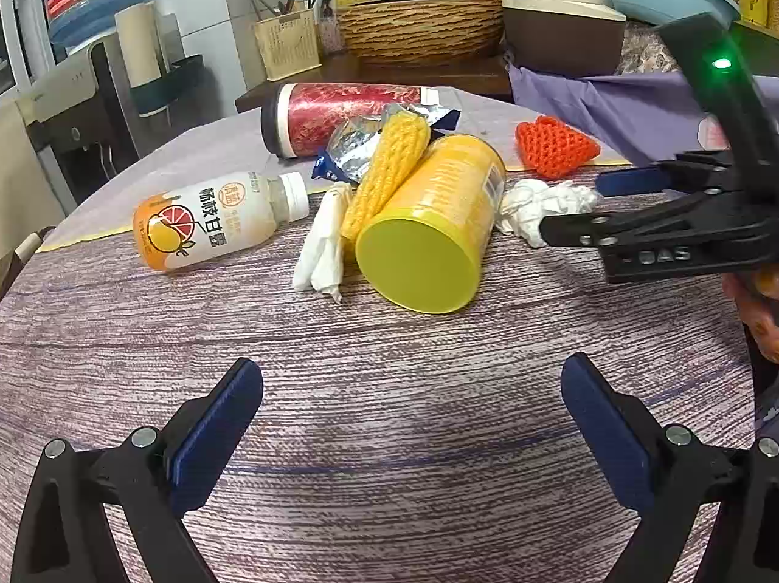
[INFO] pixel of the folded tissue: x=325, y=245
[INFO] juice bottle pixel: x=209, y=224
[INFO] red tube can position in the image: x=344, y=115
